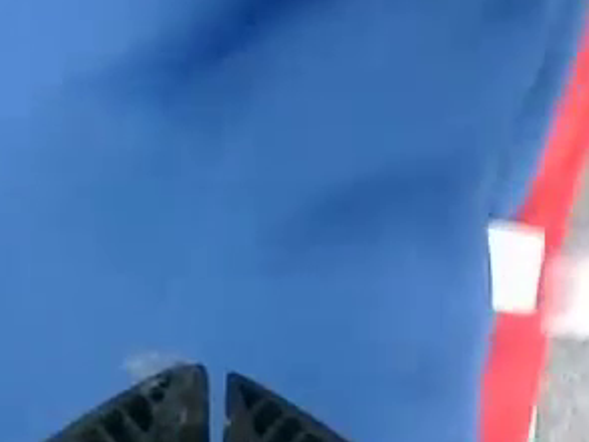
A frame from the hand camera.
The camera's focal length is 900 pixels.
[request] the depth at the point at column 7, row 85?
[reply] Somewhere near 18.4 centimetres.
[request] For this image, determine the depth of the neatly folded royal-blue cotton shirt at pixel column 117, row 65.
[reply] Roughly 18.6 centimetres.
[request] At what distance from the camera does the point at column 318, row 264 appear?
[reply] Somewhere near 19.1 centimetres.
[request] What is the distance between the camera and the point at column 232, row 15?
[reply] Depth: 18.8 centimetres.
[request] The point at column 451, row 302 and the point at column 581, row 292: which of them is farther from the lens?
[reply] The farther one is the point at column 581, row 292.
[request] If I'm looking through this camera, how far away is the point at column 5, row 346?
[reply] That's 18.7 centimetres.
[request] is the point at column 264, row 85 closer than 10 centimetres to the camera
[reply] No.
